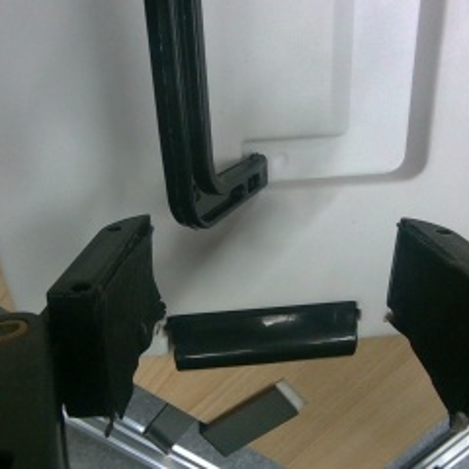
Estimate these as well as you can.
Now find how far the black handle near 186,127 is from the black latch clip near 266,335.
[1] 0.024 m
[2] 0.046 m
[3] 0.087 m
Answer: [3] 0.087 m
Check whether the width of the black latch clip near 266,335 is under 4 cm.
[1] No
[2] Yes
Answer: [2] Yes
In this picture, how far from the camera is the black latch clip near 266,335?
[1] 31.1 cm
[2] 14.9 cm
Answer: [2] 14.9 cm
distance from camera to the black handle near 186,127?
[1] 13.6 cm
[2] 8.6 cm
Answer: [2] 8.6 cm
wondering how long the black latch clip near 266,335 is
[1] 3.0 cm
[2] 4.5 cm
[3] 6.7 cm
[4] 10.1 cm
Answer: [3] 6.7 cm
